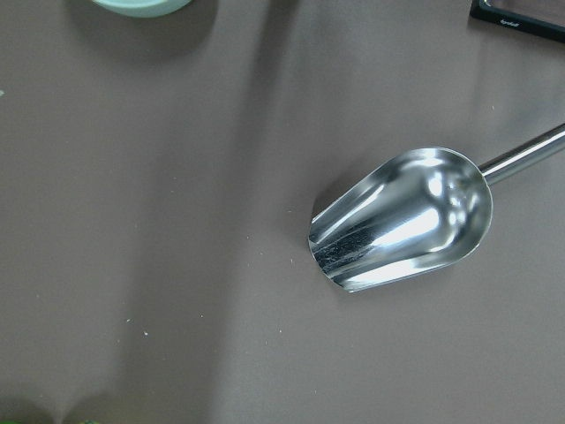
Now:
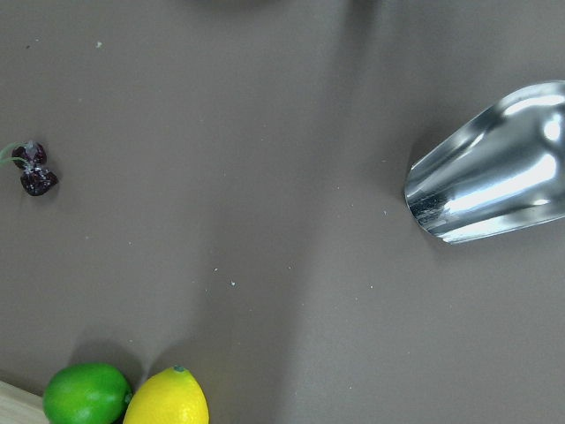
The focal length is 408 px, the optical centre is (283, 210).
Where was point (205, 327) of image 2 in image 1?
[118, 378]
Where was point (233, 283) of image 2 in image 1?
[146, 334]
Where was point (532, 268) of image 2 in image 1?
[424, 309]
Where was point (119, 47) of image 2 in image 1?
[23, 96]
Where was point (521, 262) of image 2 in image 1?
[414, 303]
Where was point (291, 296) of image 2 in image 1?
[204, 343]
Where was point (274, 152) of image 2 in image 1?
[184, 203]
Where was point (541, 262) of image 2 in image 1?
[432, 303]
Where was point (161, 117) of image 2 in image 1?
[68, 169]
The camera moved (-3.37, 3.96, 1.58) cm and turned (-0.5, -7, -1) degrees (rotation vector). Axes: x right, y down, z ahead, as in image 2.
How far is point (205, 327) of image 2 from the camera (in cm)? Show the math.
In image 1: (118, 378)
Lens distortion: small
With the camera's turn undone = (118, 378) rotated by (0.5, 7, 1) degrees = (171, 365)
Shift in y = 365 − 327 = 38 px
Pixels from centre = 365 − 210 = 155 px
Depth = (focal length × move down − pixels from centre × move ahead) / shift = (408 × 3.96 − 155 × 1.58) / 38 = (1615.68 − 244.9) / 38 = 1370.78 / 38 = 36.1 cm
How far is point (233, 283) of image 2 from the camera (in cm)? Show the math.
In image 1: (146, 334)
Lens distortion: small
With the camera's turn undone = (146, 334) rotated by (0.5, 7, 1) degrees = (198, 324)
Shift in y = 324 − 283 = 41 px
Pixels from centre = 324 − 210 = 114 px
Depth = (focal length × move down − pixels from centre × move ahead) / shift = (408 × 3.96 − 114 × 1.58) / 41 = (1615.68 − 180.12) / 41 = 1435.56 / 41 = 35.0 cm
